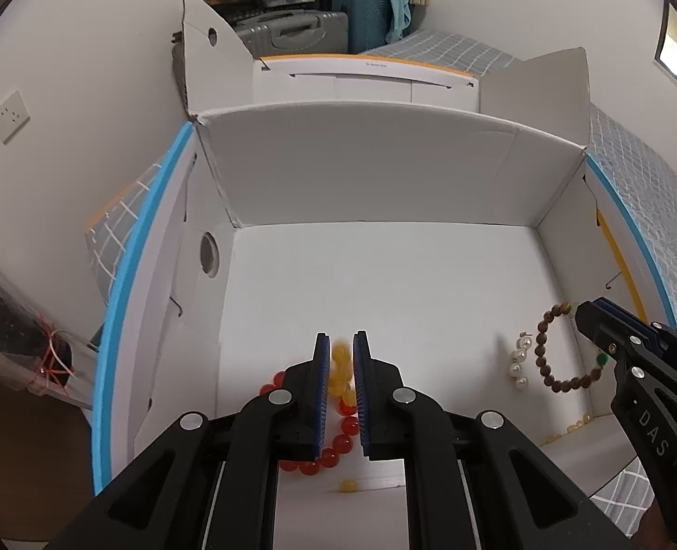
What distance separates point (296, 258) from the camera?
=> about 23.8 cm
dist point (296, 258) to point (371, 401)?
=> about 17.7 cm
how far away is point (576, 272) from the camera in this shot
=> about 20.5 cm
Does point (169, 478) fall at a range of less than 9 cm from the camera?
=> yep
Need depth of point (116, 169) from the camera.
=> about 54.0 cm
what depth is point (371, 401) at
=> about 7.5 cm
